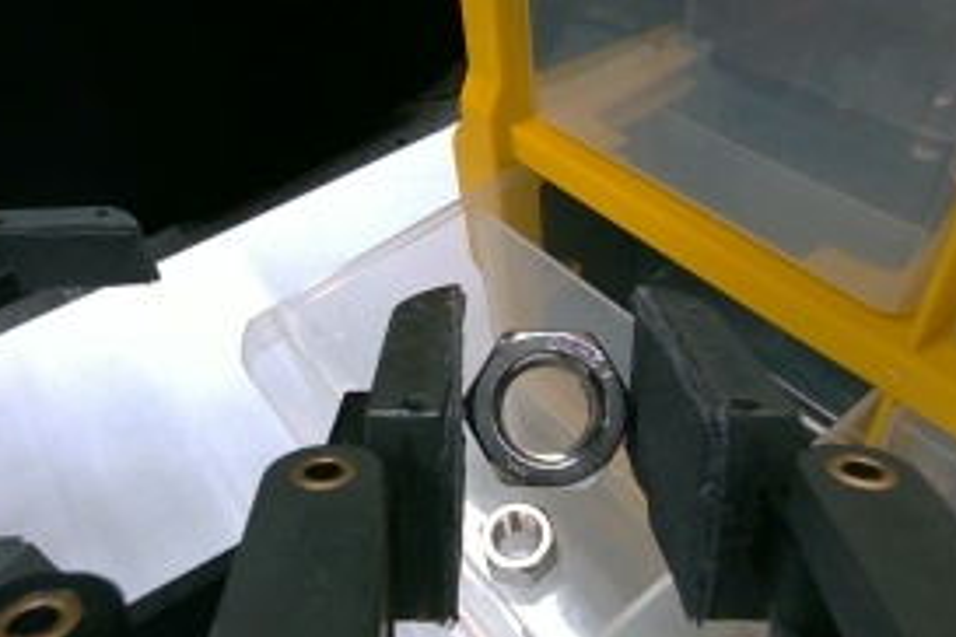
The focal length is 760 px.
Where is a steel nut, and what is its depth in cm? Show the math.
Location: (520, 544)
Endpoints: (520, 505), (520, 589)
Apparent size = 589 − 505 = 84 px
Real size ≈ 2.6 cm
Distance = focal length × real size / apparent size = 760 × 2.6 / 84 = 23.5 cm
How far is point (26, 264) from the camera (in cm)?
21.5
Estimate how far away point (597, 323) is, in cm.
20.0
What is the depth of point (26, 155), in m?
0.704
